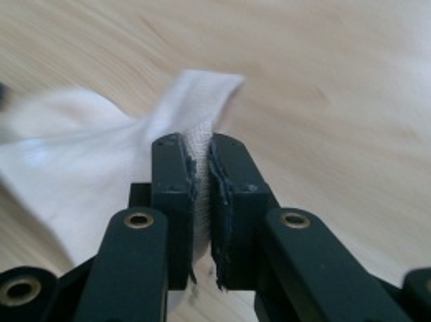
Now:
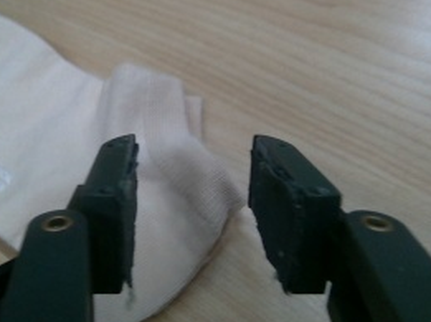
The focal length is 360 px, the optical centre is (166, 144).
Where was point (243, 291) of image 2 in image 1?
out of view
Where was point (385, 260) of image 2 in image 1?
on the gripper
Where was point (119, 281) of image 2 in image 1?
on the gripper
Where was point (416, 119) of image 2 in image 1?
out of view
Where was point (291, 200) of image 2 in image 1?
on the gripper
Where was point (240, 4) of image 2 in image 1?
hidden
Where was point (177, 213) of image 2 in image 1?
out of view
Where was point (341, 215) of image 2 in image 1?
on the gripper
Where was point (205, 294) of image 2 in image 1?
out of view
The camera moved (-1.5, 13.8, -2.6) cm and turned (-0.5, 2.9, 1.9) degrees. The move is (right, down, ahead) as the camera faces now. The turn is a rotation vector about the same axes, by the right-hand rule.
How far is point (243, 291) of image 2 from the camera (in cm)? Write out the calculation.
In image 1: out of view, so can't triangulate
Depth ≈ 12.3 cm
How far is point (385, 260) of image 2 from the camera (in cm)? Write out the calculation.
In image 1: it moves with the camera, so can't triangulate
Depth ≈ 5.8 cm
